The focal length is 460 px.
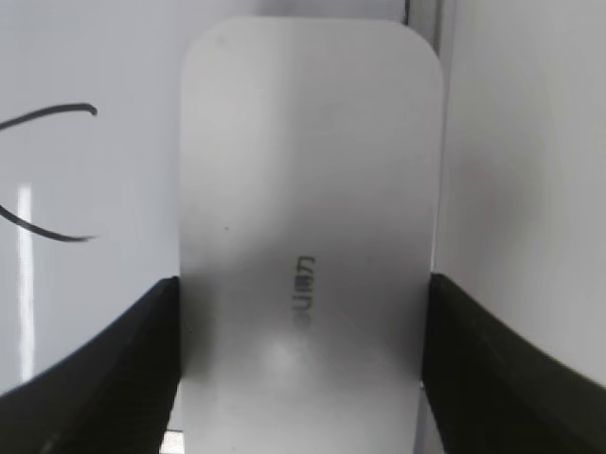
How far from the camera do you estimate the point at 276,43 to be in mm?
104

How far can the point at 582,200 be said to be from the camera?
18.3cm

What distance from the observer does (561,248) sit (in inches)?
7.30

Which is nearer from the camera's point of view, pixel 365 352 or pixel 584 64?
pixel 365 352

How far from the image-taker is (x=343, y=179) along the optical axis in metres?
0.105

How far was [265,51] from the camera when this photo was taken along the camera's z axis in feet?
0.341

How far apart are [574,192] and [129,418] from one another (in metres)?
0.175

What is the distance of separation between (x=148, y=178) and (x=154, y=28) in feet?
0.187

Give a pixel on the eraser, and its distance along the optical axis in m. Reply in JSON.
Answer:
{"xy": [309, 188], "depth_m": 0.106}

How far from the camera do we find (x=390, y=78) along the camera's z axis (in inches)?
4.10

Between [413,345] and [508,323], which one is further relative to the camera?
[508,323]

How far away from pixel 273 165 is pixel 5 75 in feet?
0.462

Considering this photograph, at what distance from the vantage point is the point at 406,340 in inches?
4.37

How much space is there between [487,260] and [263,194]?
0.118 metres

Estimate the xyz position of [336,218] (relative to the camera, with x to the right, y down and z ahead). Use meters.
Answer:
(0.007, 0.002, 0.106)

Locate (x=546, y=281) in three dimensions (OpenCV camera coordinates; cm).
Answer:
(9.6, 2.9, 18.7)

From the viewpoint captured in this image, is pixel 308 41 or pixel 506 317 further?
pixel 506 317

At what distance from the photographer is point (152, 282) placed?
18.9 centimetres
